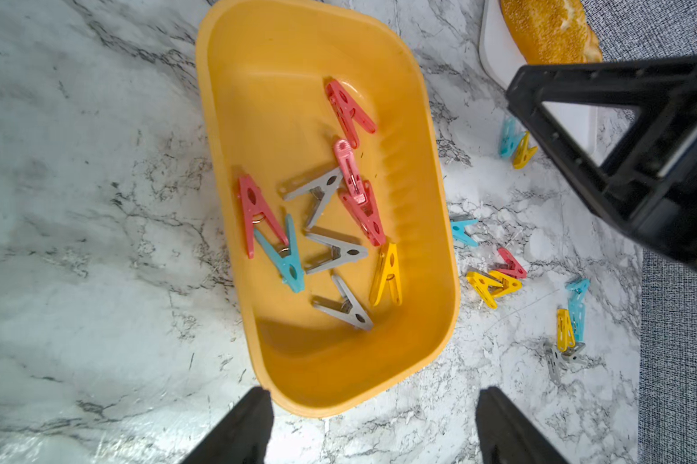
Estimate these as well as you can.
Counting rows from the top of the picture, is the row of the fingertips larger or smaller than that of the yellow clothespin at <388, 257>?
The row number is larger for the fingertips.

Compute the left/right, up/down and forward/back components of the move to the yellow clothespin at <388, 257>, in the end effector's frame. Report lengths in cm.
You'd move 1.9 centimetres right, 5.2 centimetres down and 16.6 centimetres forward.

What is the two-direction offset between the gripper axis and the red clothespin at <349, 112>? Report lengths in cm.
Aligning the claw with the red clothespin at <349, 112> in gripper coordinates takes 1.5 centimetres left and 5.7 centimetres up.

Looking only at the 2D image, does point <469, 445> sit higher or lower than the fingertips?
In the 2D image, point <469, 445> appears lower than the fingertips.

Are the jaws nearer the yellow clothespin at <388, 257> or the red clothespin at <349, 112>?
Closer one's the yellow clothespin.

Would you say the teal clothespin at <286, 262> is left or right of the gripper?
Left, that's it.

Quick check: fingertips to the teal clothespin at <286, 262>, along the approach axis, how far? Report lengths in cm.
About 12.4 centimetres.

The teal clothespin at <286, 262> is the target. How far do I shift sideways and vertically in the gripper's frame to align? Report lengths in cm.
To center the teal clothespin at <286, 262> on the tool axis, the gripper moves 5.9 centimetres left and 3.0 centimetres down.

